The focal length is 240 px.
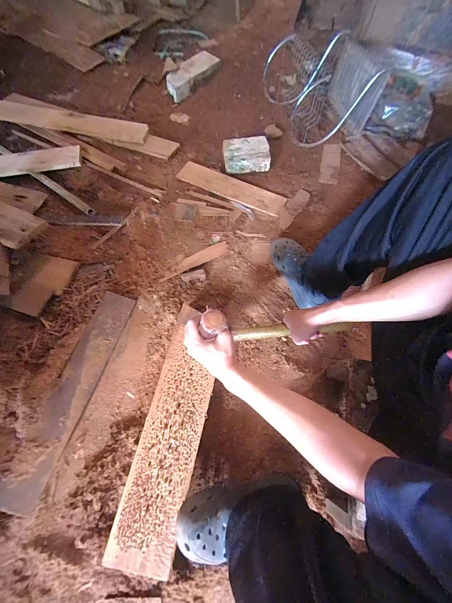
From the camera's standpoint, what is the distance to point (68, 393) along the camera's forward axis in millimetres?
567

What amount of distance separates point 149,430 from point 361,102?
4.436 feet

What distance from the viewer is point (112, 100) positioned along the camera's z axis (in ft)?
3.538

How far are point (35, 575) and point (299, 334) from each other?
67.4 cm

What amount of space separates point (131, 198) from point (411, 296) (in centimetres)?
88.8

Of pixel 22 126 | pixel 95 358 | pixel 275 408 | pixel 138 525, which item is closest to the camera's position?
pixel 275 408

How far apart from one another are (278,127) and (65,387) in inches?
49.73

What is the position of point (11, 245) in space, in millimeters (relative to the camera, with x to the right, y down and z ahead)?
(-571, -150, 643)

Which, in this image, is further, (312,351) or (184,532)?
(312,351)

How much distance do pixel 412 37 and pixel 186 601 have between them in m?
2.192

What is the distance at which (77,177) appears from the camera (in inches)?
34.67

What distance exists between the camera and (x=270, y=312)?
2.312 ft

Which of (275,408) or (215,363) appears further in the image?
(215,363)

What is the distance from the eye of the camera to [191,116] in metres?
1.114

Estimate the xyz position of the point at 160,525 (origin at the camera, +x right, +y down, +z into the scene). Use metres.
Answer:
(-0.121, 0.414, 0.457)

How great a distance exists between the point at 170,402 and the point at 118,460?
0.163 m

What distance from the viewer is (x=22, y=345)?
0.616 m

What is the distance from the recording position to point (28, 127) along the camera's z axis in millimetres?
962

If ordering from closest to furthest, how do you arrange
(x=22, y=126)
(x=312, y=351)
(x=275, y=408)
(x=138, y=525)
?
1. (x=275, y=408)
2. (x=138, y=525)
3. (x=312, y=351)
4. (x=22, y=126)

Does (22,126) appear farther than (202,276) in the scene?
Yes

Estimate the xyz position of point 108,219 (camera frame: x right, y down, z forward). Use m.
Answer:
(-0.380, -0.267, 0.781)

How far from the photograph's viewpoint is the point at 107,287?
27.52 inches

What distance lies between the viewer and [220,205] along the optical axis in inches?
33.83
